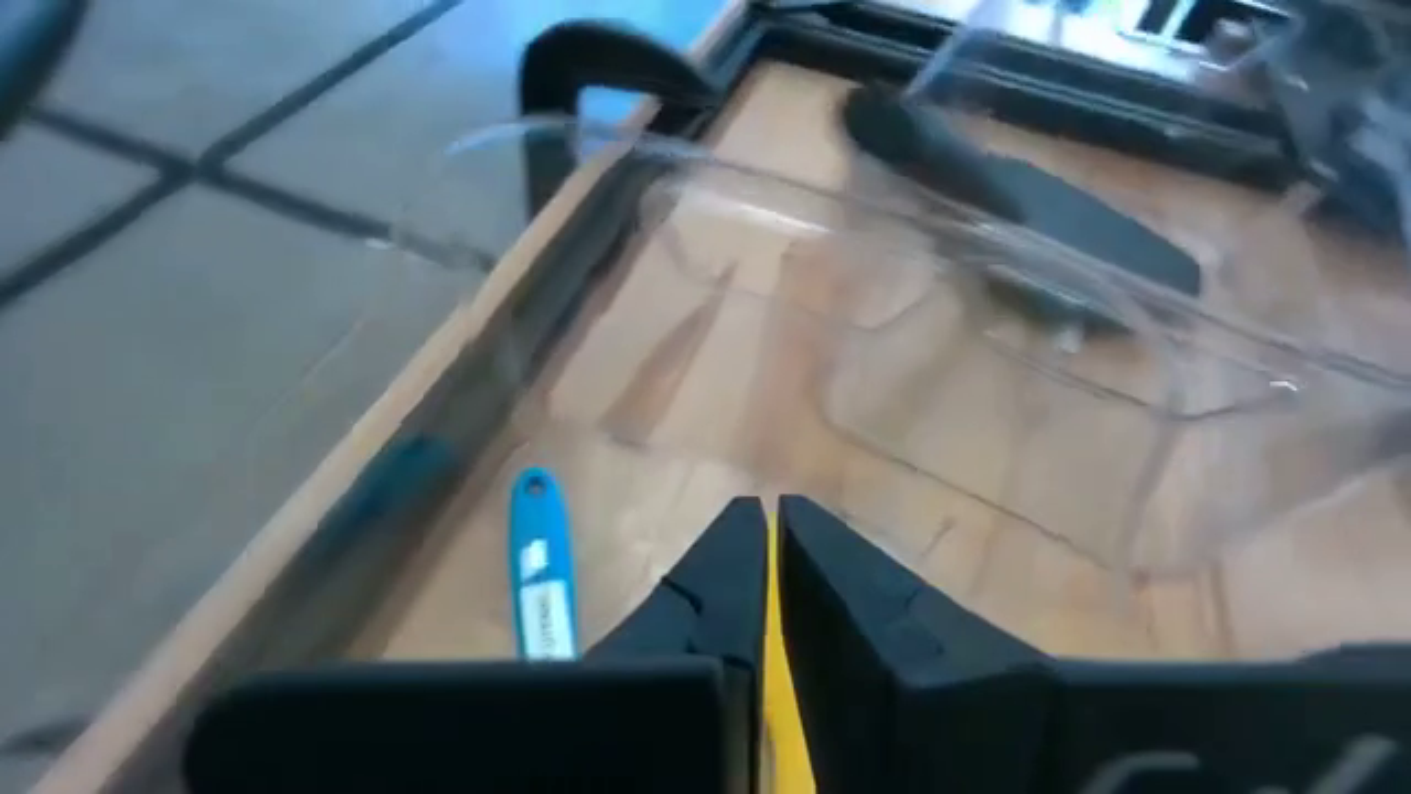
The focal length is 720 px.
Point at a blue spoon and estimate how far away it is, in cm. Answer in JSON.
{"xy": [541, 548], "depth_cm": 19.9}
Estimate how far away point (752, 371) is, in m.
0.266
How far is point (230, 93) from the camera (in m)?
1.486
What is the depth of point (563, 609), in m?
0.188
